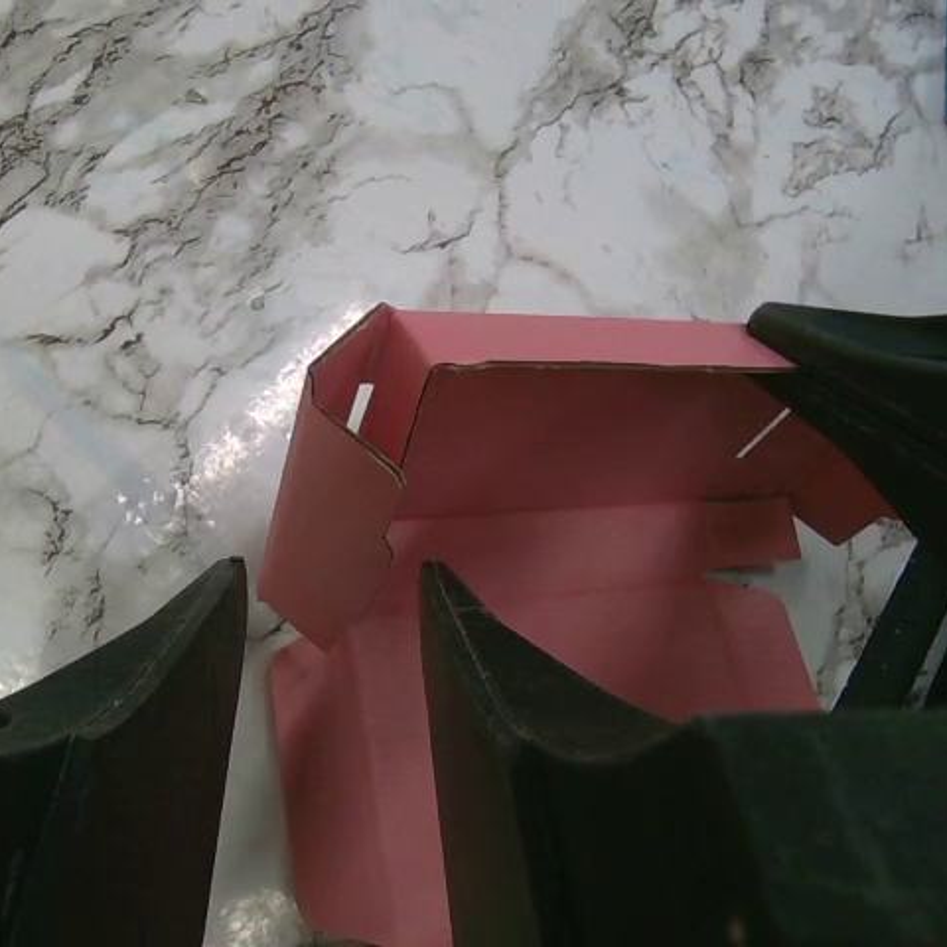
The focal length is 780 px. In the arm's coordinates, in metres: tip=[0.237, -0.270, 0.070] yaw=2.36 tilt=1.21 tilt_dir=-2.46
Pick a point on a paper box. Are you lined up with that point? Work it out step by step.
Paper box: at (581, 464)
Going straight down, the gripper lands at: (316, 593)
Offset right in the picture ≈ 0.069 m
Offset up in the picture ≈ 0.036 m
Picture right, in the arm's axes = (cos(yaw), sin(yaw)) = (cos(2.36), sin(2.36)) = (-0.710, 0.704)
Picture up, in the arm's axes = (-sin(yaw), cos(yaw)) = (-0.704, -0.710)
Move = offset right × picture right + offset up × picture up = 0.069 × (-0.710, 0.704) + 0.036 × (-0.704, -0.710) = (-0.074, 0.023) m
New position = tip + move = (0.237, -0.270) + (-0.074, 0.023) = (0.163, -0.247) m
Length of the move = √((-0.074)² + 0.023²) = 0.077 m
Lined up (within 0.02 m)? 0.077 ≥ 0.02, so no
